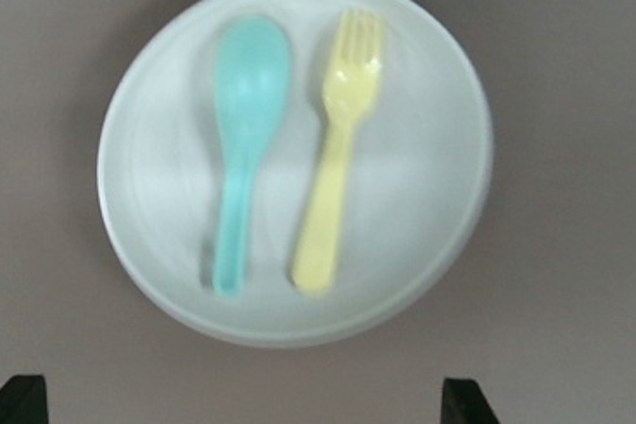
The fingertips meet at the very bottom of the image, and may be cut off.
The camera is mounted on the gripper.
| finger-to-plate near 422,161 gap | 226 millimetres |
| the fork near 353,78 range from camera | 333 millimetres |
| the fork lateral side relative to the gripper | right |
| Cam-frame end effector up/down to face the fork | up |
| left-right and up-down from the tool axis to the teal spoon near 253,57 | left: 6 millimetres, then up: 101 millimetres |
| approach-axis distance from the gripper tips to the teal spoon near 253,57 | 164 millimetres |
